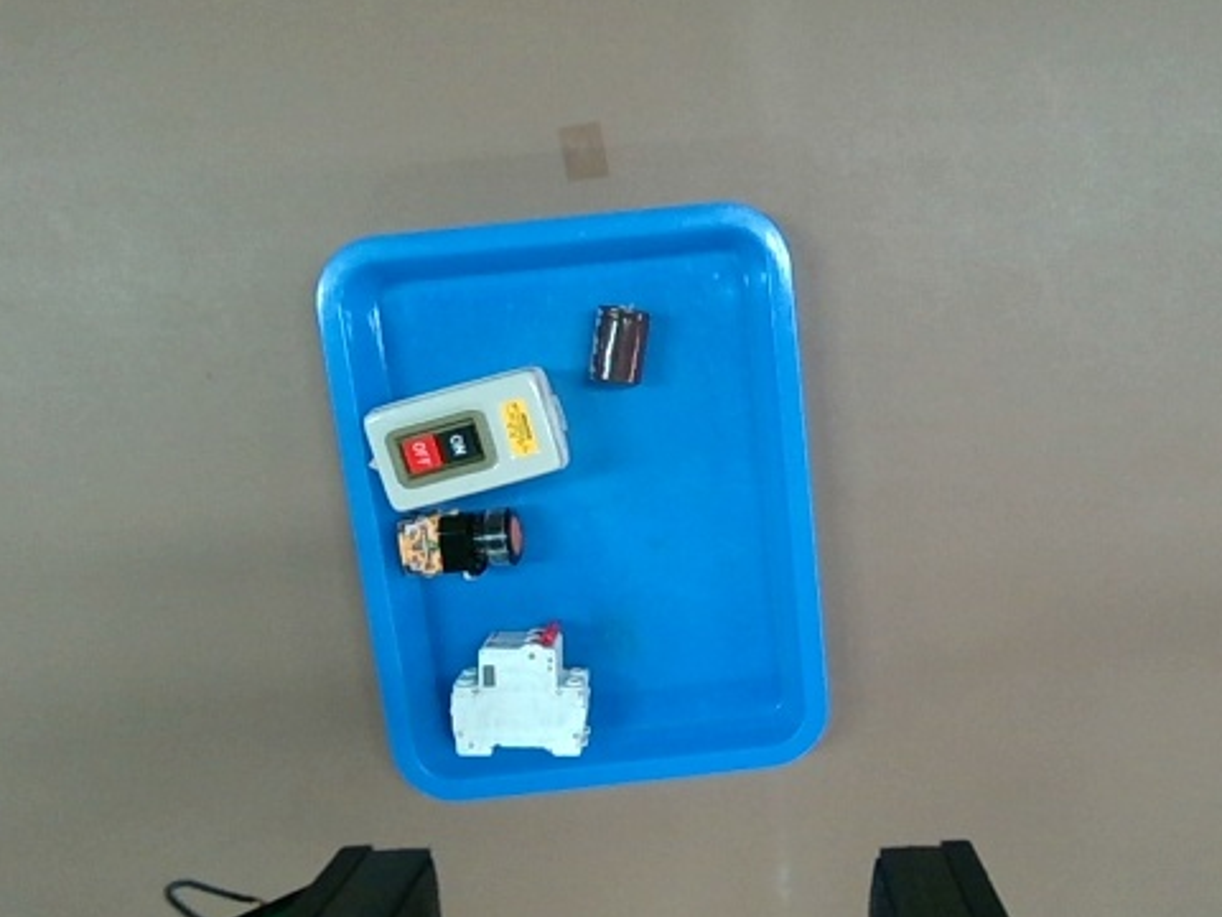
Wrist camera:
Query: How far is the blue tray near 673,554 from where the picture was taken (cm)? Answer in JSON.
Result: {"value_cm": 60.3}
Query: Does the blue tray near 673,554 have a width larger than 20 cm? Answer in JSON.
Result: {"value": true}
